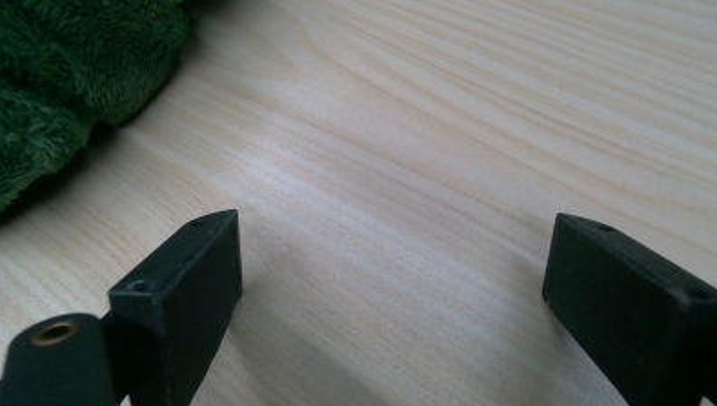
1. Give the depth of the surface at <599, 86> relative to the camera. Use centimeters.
14.0 cm
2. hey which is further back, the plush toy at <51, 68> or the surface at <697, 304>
The plush toy at <51, 68>
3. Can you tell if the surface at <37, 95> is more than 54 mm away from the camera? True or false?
True
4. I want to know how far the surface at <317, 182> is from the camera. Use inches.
4.7 in
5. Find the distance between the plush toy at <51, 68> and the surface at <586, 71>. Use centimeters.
16.8 cm
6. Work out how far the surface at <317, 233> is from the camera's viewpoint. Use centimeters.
11.1 cm
